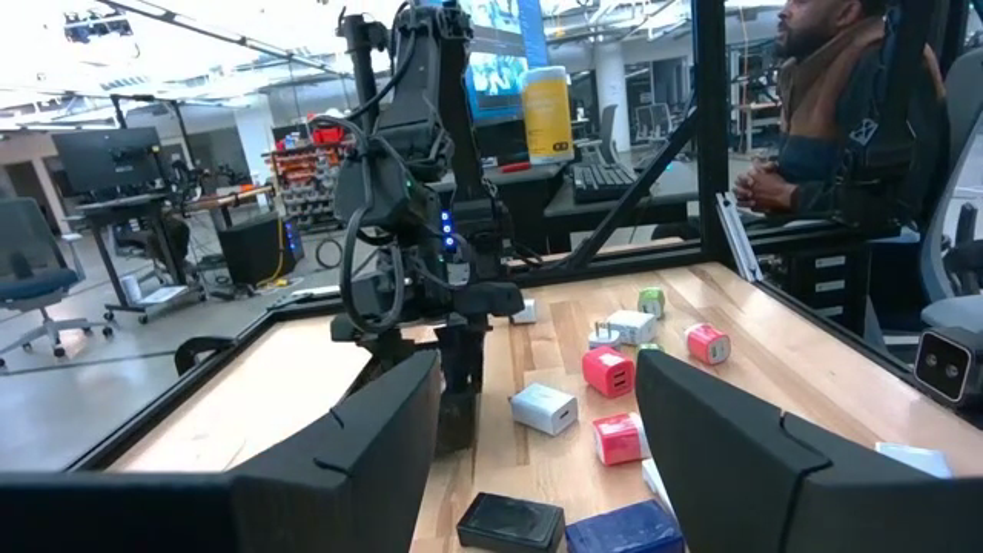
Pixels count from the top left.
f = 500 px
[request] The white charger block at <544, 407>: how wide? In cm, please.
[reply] Approximately 3.5 cm
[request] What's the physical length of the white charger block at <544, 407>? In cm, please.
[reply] Approximately 5.8 cm
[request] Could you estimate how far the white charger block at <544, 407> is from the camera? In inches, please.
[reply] Approximately 16.5 in
